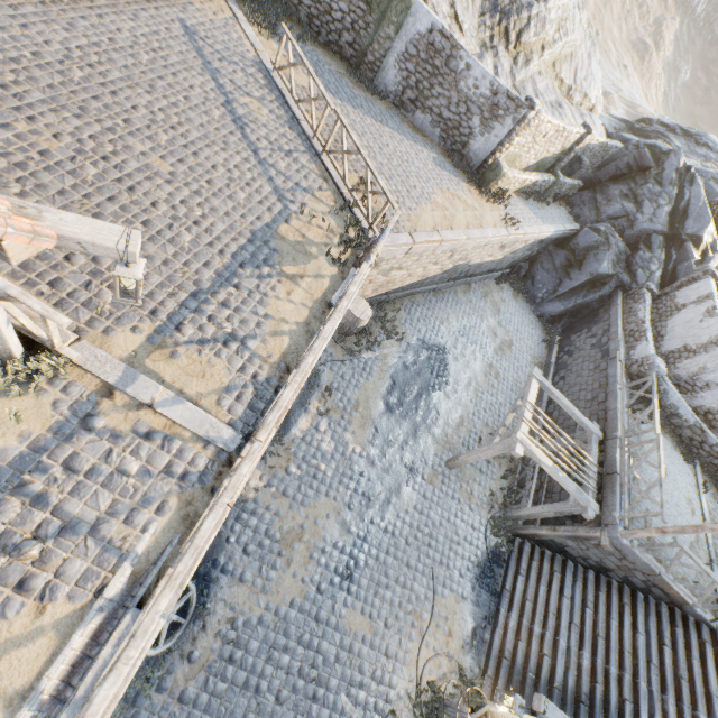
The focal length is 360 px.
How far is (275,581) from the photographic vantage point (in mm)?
8117

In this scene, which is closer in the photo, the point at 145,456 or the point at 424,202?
the point at 145,456

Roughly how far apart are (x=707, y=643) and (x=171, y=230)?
16.7m

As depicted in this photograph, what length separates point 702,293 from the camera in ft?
50.9

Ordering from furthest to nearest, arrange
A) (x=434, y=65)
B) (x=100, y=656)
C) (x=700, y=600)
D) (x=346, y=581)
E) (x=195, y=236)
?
1. (x=434, y=65)
2. (x=700, y=600)
3. (x=346, y=581)
4. (x=195, y=236)
5. (x=100, y=656)

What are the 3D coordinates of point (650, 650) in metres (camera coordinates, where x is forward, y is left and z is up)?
(9.61, -7.79, -7.79)

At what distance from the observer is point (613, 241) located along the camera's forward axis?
59.6ft

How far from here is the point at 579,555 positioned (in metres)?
11.0

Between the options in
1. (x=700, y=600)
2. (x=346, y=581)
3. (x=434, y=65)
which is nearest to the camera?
(x=346, y=581)

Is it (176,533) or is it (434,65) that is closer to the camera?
(176,533)

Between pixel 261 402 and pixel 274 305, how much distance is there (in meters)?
2.15

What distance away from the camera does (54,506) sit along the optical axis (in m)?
4.44

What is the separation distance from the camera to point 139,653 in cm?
423

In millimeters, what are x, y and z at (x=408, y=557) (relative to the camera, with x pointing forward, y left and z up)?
(9945, -1383, -5485)

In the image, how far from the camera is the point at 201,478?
211 inches

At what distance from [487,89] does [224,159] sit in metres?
10.9

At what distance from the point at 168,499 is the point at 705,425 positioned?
1809 centimetres

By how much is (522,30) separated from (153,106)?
19065 millimetres

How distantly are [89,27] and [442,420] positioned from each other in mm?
14355

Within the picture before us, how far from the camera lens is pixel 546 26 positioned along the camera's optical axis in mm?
18422

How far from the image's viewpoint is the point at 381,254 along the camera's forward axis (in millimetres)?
10414

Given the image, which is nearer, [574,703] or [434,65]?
[574,703]

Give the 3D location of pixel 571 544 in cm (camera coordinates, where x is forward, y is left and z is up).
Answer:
(1083, -641, -560)
